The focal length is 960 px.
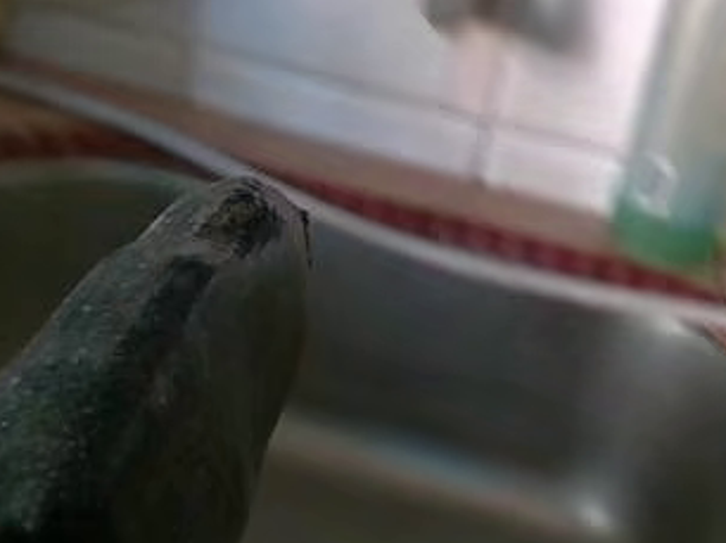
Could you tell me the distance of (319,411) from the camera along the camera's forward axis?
556 mm

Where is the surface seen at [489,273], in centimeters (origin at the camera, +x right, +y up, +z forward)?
(6.5, -0.1, 49.0)

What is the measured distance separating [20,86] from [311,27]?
0.168m

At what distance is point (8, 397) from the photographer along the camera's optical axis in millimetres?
68

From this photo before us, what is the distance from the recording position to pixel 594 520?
0.513 meters

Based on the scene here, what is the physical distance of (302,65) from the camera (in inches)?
22.92

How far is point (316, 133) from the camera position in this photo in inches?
23.48

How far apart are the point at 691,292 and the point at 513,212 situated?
115mm

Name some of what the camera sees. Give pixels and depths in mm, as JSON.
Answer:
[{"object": "sink basin", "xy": [470, 425], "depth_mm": 532}]

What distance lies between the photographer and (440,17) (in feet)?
1.578

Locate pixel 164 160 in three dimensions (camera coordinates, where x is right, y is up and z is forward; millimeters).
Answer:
(-108, 63, 542)

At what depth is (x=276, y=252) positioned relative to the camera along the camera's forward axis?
89 millimetres

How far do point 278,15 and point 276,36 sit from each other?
0.043 ft

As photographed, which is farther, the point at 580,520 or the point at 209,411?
the point at 580,520

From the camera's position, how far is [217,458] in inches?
3.10

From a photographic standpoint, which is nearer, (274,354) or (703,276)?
(274,354)

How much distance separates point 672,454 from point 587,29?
24.0 centimetres

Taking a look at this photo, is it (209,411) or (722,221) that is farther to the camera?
(722,221)
